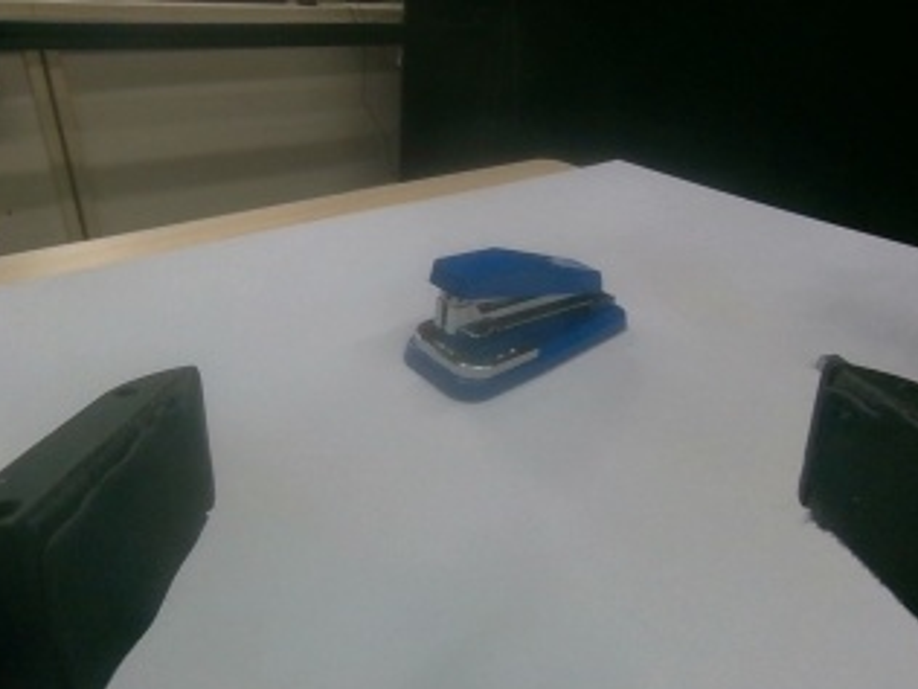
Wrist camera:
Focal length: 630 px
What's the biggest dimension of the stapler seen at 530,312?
approximately 0.110 m
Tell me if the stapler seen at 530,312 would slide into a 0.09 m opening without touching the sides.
yes
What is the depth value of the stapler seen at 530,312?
approximately 0.331 m
